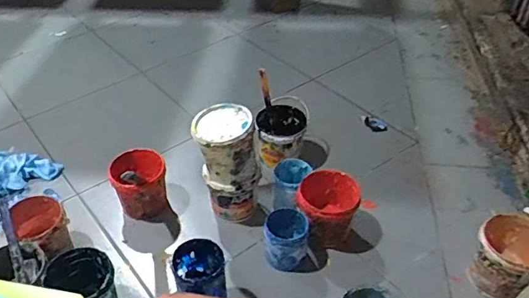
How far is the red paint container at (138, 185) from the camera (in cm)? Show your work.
Opposite edges: (138, 148), (138, 220)
Real span: about 17.1 cm
Span in pixels = 220 - 148 = 72 px
Focal length: about 480 px
Distance = focal length * real span / span in pixels = 480 * 17.1 / 72 = 114.0 cm
